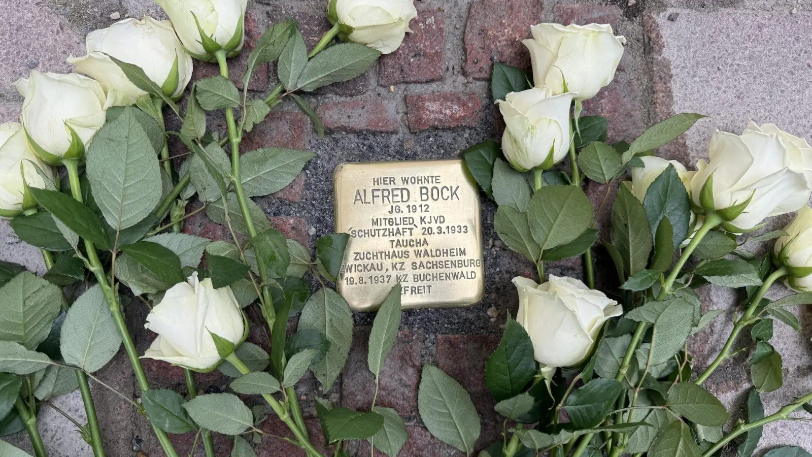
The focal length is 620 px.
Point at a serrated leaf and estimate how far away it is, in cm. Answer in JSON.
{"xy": [125, 168], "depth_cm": 35.2}
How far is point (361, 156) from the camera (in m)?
0.430
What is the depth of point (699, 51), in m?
0.442
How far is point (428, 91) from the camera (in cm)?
43.6
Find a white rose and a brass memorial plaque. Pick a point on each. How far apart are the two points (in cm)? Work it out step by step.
White rose: pixel (137, 52), depth ≈ 37.3 cm
Brass memorial plaque: pixel (410, 232), depth ≈ 42.0 cm
Difference in the image plane ≈ 19.7 cm
Depth difference = 42.0 − 37.3 = 4.7 cm
Straight-line distance = √(difference in the image plane² + depth difference²) = √(19.7² + 4.7²) = 20.3 cm
